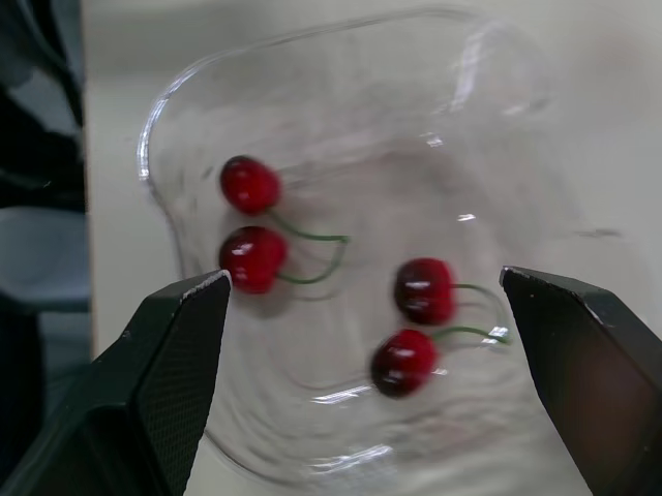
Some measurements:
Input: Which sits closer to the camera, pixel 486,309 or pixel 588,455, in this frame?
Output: Pixel 588,455
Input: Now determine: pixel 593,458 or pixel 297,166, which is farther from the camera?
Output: Pixel 297,166
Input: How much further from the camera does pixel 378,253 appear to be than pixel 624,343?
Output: 143mm
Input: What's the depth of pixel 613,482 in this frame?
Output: 62mm
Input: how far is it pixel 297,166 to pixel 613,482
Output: 186mm
